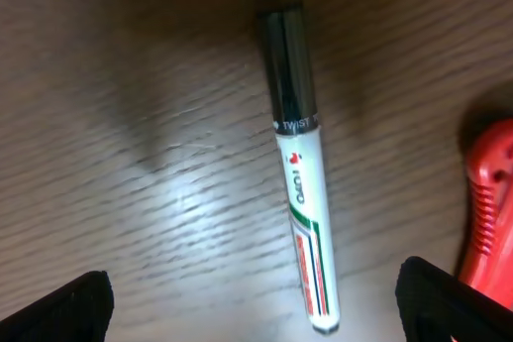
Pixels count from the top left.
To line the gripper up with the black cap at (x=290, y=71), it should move 15 millimeters right and 59 millimeters up.
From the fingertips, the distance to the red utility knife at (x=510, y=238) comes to 109 millimeters.
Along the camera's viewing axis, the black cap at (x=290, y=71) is 102 millimeters out.
